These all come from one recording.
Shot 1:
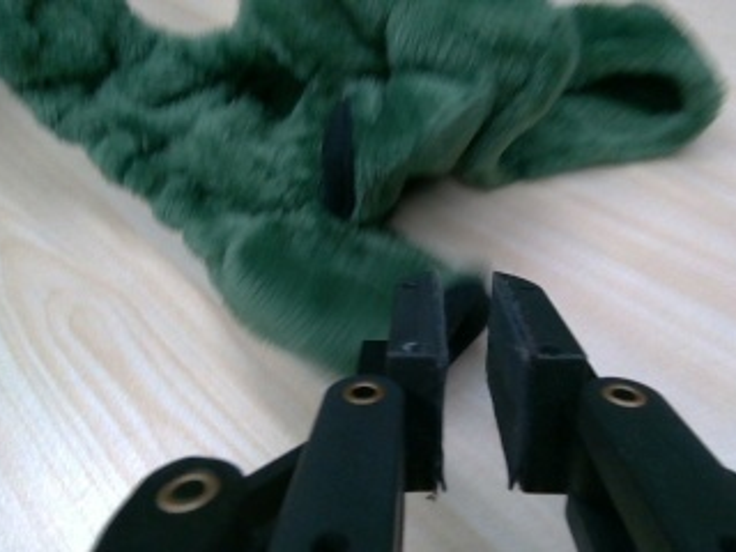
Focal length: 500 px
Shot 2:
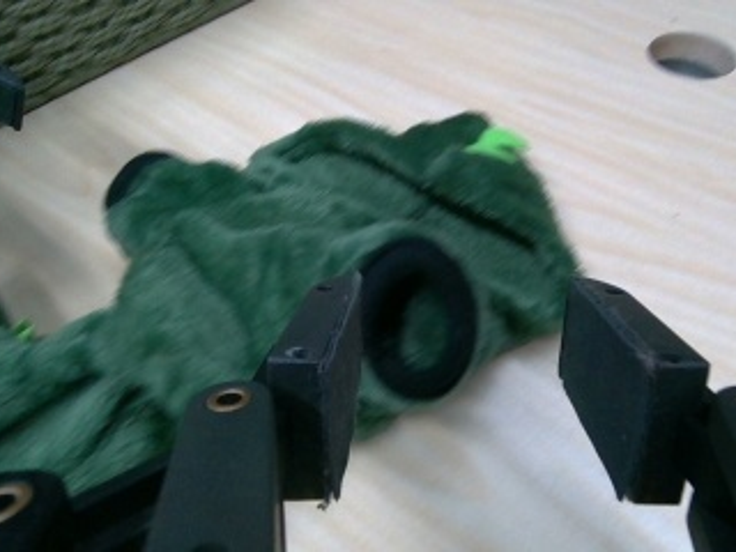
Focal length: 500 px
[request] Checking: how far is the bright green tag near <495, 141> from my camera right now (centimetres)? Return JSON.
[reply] {"value_cm": 22.1}
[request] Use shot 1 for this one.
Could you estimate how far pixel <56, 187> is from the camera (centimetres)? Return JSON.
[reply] {"value_cm": 22.4}
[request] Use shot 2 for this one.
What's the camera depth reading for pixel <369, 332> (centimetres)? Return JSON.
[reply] {"value_cm": 15.1}
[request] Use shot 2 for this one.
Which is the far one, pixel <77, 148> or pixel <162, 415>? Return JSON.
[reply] {"value": "pixel <77, 148>"}
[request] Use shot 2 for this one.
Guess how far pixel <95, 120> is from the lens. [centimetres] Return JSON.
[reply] {"value_cm": 30.6}
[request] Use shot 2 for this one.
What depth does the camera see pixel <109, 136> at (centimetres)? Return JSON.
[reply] {"value_cm": 29.5}
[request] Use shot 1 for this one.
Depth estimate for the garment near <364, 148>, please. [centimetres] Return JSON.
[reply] {"value_cm": 15.5}
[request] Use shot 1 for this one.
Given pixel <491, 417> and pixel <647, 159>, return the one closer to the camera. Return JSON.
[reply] {"value": "pixel <491, 417>"}
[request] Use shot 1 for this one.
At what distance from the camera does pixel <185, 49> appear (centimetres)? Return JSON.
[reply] {"value_cm": 20.2}
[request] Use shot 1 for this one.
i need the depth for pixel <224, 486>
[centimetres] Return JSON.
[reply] {"value_cm": 6.0}
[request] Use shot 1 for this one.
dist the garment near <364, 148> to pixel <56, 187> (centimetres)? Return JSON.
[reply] {"value_cm": 14.8}
